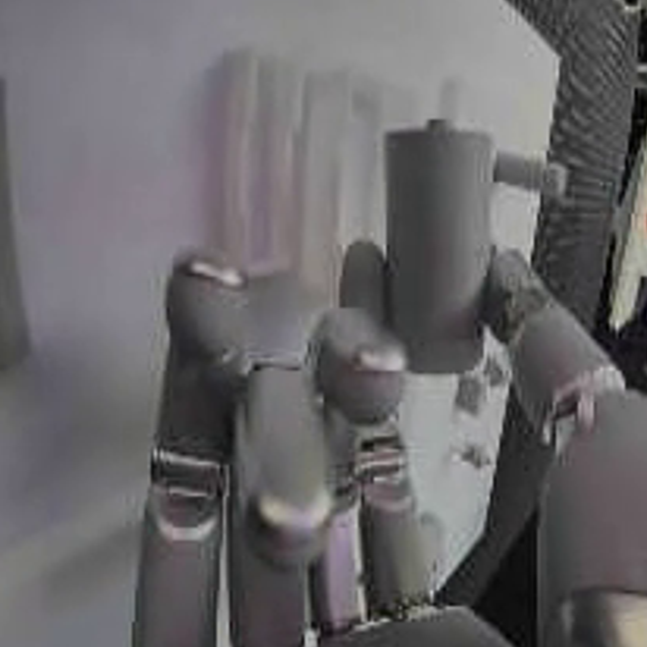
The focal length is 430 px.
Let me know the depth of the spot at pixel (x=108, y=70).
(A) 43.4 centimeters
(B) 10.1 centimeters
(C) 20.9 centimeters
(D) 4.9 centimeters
B

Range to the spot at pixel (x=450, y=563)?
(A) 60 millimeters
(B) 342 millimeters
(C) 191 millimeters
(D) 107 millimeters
B

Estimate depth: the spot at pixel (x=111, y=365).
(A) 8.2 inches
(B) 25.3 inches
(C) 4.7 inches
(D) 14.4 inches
C

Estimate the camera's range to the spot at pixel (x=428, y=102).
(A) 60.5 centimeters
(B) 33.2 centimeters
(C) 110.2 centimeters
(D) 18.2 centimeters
D

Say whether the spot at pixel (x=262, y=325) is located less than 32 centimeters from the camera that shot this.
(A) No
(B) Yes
B

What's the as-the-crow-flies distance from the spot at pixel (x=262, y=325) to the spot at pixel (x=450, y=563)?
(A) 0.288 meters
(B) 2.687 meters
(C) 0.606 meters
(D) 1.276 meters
A

